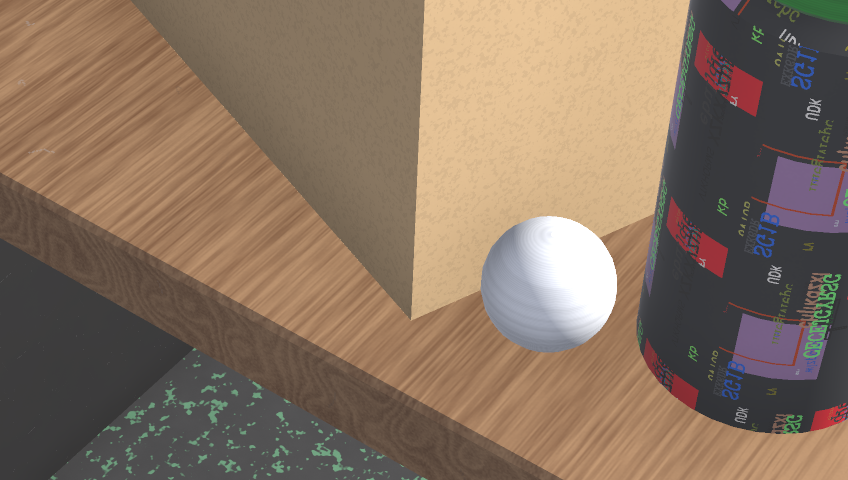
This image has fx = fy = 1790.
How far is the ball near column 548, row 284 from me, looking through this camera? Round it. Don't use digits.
nineteen inches
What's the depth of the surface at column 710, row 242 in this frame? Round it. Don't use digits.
seventeen inches
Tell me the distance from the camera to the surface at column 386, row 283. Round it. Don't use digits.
twenty inches
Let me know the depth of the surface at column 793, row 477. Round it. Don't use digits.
nineteen inches
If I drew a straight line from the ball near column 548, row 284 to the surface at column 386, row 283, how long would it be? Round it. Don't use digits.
two inches
